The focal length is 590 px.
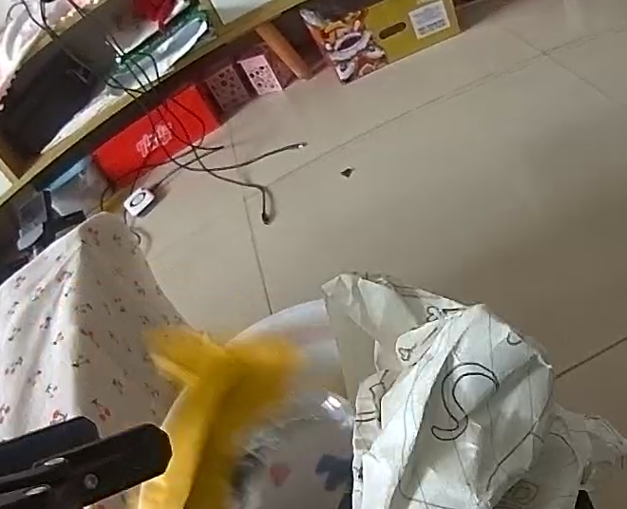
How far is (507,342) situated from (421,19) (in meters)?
1.127

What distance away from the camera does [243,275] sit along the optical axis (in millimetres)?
870

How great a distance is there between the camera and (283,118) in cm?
116.8

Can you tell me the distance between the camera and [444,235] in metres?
0.740

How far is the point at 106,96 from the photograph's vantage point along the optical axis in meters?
1.158

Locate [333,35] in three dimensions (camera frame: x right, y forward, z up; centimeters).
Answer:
(2.0, 109.5, 42.8)

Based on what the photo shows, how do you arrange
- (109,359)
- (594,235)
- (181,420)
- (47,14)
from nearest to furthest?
(181,420), (109,359), (594,235), (47,14)

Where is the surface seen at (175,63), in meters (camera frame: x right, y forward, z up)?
(-0.286, 1.099, 0.378)

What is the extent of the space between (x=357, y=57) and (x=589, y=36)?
1.456ft

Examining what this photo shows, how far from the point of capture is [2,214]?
125.7cm

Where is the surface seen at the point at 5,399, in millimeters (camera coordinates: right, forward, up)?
(-230, 376, -90)

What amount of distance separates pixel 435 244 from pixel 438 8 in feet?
1.998

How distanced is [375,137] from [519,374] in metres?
0.905

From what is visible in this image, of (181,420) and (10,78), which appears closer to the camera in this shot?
(181,420)

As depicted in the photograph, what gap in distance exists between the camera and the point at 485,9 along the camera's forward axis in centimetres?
117.1

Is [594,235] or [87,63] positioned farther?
[87,63]

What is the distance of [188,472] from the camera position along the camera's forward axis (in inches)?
8.75

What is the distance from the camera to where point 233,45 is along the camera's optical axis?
1.240 meters

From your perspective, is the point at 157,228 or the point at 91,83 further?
the point at 91,83

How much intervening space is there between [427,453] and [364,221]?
744 mm

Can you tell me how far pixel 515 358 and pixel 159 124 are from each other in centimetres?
125.3

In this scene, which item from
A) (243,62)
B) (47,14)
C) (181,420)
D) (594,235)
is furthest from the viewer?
(243,62)

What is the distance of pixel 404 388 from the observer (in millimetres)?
97
